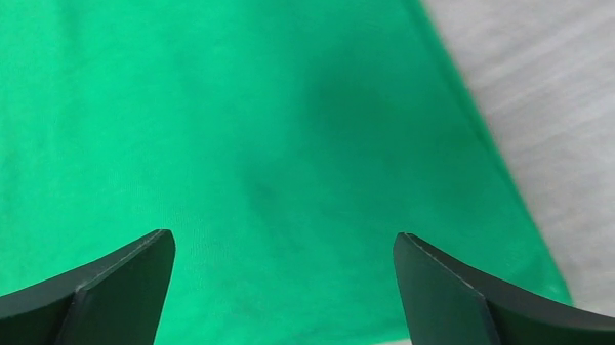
Tell me the along-axis distance from the gripper's tips to the green cloth near 264,104. Report lengths in centimeters. Format: JSON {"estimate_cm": 7.5}
How far is the green cloth near 264,104 laterally from where the fingertips are (centimeters)? Format: JSON Positive means right. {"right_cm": -0.9}
